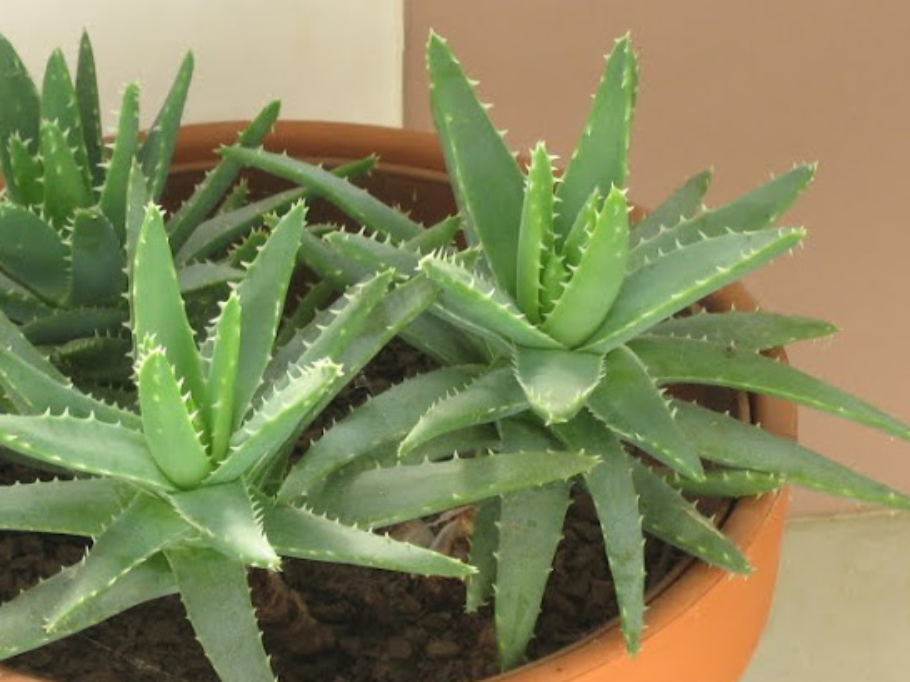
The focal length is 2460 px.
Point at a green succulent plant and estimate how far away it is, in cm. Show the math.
Pixel: (597, 351)
Edge pixels: (432, 35), (707, 561)
Span in the image = sqrt((707 - 432)**2 + (561 - 35)**2) = 594 px
True span ~ 17.1 cm
Depth = focal length * true span / span in the image = 2460 * 17.1 / 594 = 70.8 cm
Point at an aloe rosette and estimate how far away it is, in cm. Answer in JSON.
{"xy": [189, 464], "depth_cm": 64.5}
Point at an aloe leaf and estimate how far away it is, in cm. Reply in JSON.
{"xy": [4, 506], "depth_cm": 68.0}
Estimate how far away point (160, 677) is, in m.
0.756
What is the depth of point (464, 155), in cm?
73.2
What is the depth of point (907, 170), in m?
1.020
